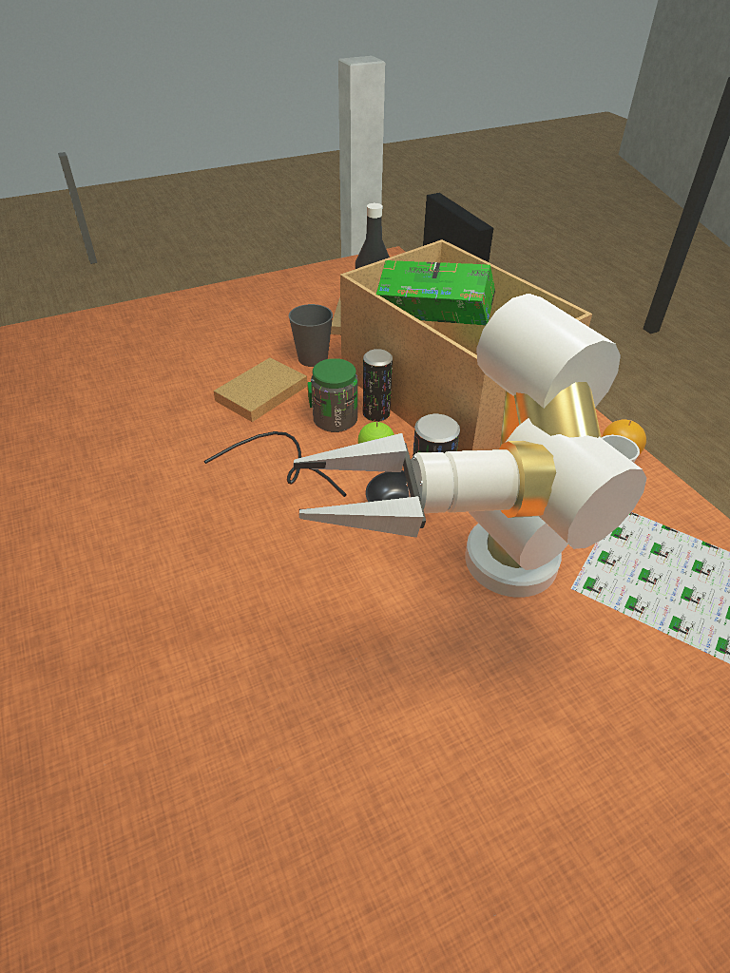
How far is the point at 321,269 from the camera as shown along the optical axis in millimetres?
1729

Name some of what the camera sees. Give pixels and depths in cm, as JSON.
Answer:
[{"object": "box", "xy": [439, 290], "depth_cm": 113.6}]

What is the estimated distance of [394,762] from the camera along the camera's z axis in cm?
78.8

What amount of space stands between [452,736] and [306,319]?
0.914m

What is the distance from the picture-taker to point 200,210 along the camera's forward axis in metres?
4.426

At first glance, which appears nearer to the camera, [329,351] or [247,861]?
[247,861]

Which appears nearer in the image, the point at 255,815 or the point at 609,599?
the point at 255,815

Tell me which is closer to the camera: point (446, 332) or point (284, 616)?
point (284, 616)

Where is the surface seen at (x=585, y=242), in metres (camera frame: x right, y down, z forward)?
(1.385, -1.528, 4.113)

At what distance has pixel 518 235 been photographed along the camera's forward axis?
13.733 ft

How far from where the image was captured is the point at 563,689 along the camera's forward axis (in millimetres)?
859

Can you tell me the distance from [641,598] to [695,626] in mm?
79

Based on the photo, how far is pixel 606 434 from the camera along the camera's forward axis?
3.822 feet

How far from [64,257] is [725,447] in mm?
3680

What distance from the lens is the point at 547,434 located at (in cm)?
69.4

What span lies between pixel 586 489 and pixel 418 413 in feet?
1.967

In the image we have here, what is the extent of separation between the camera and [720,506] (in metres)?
2.437

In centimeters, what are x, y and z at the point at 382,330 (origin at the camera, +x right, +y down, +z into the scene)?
(3.2, -28.5, 119.6)
